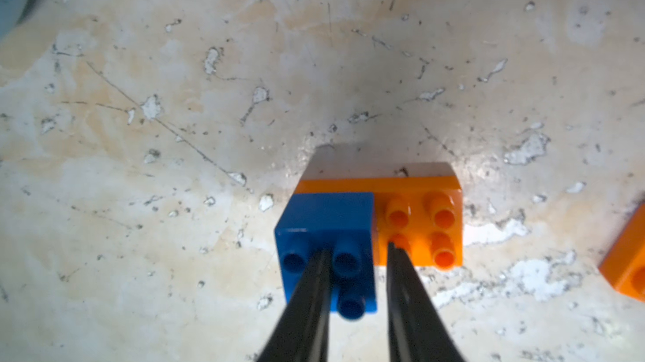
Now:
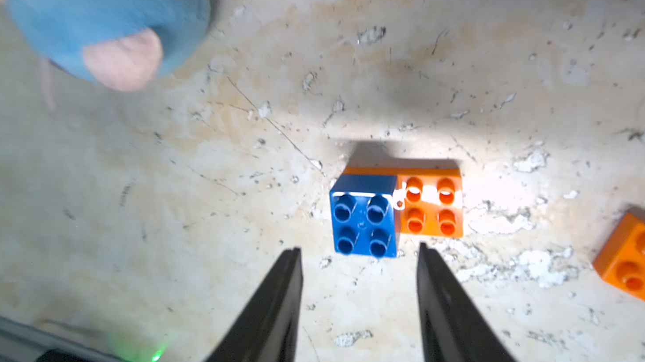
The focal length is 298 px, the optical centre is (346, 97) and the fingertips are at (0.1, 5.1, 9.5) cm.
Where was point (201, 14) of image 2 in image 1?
out of view
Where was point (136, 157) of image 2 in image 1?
out of view
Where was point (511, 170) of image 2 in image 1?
[501, 163]
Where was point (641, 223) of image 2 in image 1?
out of view
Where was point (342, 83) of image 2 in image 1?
[262, 60]
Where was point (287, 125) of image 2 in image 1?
[189, 127]
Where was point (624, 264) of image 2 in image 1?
[643, 271]
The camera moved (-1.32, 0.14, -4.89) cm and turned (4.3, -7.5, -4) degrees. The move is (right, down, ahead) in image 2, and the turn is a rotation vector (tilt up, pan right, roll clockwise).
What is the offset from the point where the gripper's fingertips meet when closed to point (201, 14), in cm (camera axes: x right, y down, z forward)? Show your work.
Same point in image 1: out of view, so can't triangulate
Depth: about 15.0 cm
Right of the camera: about -7.3 cm
Down from the camera: about -3.9 cm
Offset = (right, down, depth) - fingertips = (-7.3, -3.9, 15.0) - (0.1, 5.1, 9.5) = (-7.4, -9.0, 5.5) cm
If I closed now, would that point be between the fingertips? no
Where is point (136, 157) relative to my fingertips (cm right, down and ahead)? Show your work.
Same point in image 1: out of view, so can't triangulate
Depth: about 20.7 cm
Right of the camera: about -14.7 cm
Down from the camera: about 3.9 cm
Offset = (right, down, depth) - fingertips = (-14.7, 3.9, 20.7) - (0.1, 5.1, 9.5) = (-14.8, -1.2, 11.2) cm
If I closed now, would that point be between the fingertips? no
